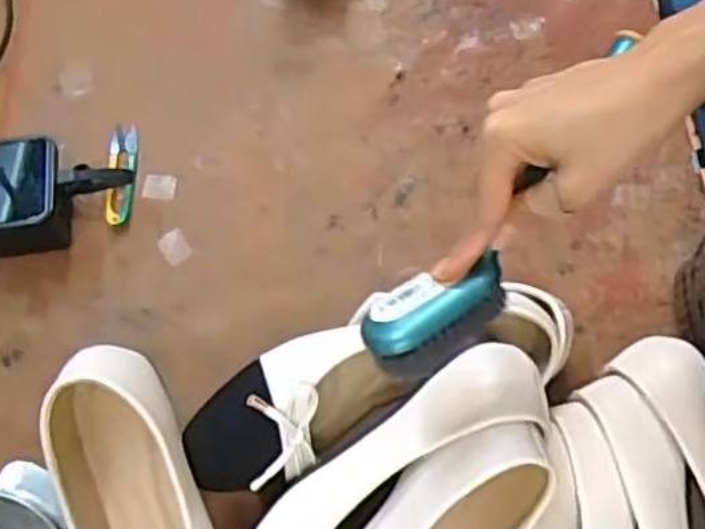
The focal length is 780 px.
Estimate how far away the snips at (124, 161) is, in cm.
67.6
